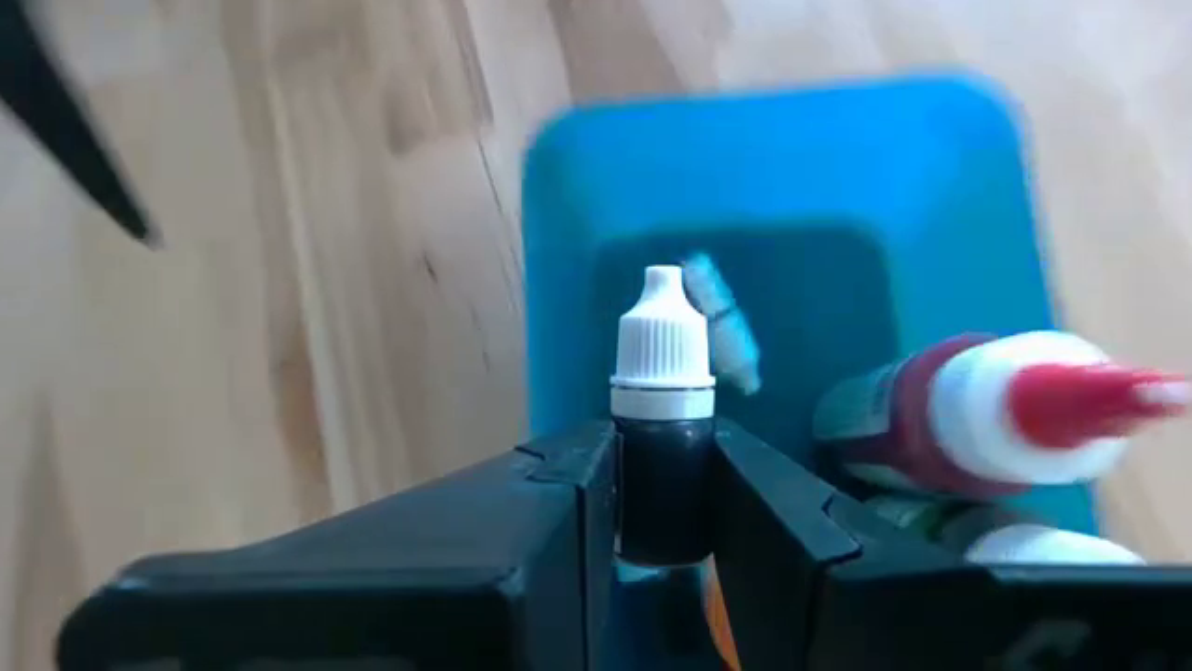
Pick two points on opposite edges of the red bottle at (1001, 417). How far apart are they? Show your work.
Actual size: about 3.1 cm
Edge pixels: (999, 339), (1004, 493)
Size in pixels = sqrt((1004 - 999)^2 + (493 - 339)^2) = 154 px
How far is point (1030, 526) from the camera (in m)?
0.120
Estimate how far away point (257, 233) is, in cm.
23.5
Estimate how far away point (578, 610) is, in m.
0.063
